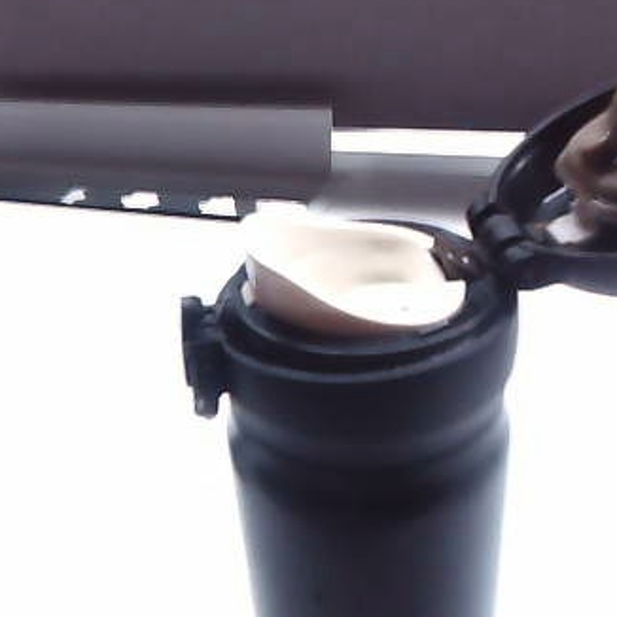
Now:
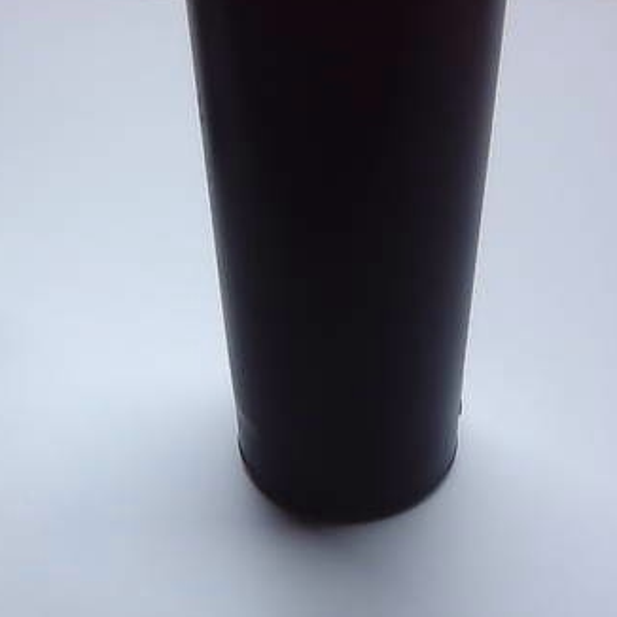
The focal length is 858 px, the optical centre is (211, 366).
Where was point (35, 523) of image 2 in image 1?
out of view
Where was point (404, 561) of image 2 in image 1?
out of view
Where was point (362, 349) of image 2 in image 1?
out of view
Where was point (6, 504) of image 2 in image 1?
out of view
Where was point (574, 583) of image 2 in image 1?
out of view
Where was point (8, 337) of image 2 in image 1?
out of view
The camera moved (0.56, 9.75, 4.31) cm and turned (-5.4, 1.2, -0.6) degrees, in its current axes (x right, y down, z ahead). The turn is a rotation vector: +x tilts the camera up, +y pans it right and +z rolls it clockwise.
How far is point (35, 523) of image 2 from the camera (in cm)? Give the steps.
Match in image 1: out of view, so can't triangulate
Depth ≈ 25.5 cm
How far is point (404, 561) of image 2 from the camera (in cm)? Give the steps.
Match in image 1: out of view, so can't triangulate
Depth ≈ 23.0 cm
